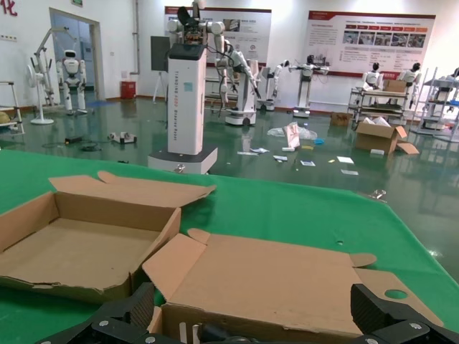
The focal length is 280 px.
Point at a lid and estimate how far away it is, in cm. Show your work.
Pixel: (77, 184)
Edge pixels: (49, 178), (201, 198)
Span in pixels = √((201 - 49)² + (198 - 178)²) = 153 px
Physical span ≈ 30.9 cm
Depth = focal length · physical span / span in pixels = 280 · 30.9 / 153 = 56.5 cm
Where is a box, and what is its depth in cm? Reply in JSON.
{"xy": [77, 243], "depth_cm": 45.6}
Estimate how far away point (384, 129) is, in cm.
440.2
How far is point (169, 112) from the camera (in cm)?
256.6
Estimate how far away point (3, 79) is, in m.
4.437
